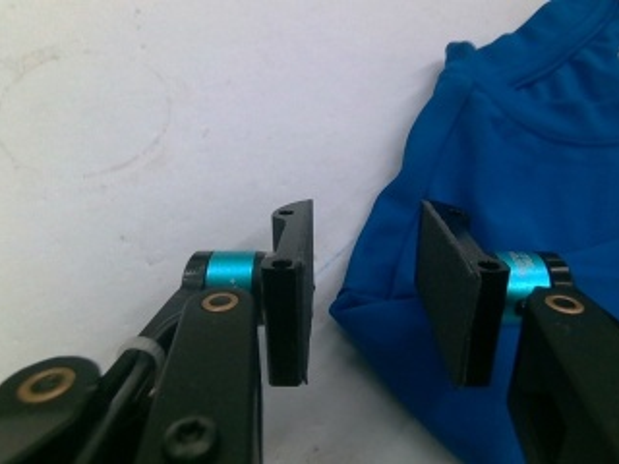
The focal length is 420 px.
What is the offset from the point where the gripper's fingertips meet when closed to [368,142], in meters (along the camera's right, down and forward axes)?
(0.004, -0.031, 0.026)

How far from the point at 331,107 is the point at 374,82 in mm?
21

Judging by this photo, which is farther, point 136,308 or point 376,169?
point 376,169

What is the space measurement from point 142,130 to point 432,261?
9.6 cm

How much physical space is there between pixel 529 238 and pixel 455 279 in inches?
2.11

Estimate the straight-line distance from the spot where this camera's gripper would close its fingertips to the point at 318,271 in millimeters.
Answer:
16

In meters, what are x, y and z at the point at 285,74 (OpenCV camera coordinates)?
(-0.008, -0.055, 0.147)

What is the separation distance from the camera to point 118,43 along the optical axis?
0.482ft

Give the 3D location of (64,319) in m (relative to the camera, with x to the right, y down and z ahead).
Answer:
(-0.060, 0.022, 0.105)

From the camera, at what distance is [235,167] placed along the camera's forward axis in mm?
128

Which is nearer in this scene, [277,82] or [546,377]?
[546,377]

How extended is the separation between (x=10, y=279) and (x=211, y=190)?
55 mm

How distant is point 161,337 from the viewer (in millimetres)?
71

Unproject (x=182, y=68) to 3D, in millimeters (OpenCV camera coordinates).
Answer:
(-43, -55, 144)

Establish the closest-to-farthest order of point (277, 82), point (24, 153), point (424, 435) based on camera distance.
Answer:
point (424, 435) → point (24, 153) → point (277, 82)

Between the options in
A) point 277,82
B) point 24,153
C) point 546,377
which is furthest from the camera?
point 277,82

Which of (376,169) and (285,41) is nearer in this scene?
(376,169)

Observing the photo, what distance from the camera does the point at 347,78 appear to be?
149 mm

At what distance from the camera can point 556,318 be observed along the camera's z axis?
6.6cm

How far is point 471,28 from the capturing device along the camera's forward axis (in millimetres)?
167

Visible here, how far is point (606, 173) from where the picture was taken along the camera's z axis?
134 mm

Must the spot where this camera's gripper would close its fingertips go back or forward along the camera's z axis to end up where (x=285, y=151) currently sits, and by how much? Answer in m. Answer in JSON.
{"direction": "forward", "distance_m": 0.021}

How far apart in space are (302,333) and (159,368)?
0.024 m

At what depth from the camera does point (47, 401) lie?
54mm

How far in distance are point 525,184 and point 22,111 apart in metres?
0.156

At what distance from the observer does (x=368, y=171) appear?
13.2 cm

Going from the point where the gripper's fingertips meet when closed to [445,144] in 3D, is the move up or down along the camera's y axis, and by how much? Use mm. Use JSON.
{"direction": "up", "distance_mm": 29}
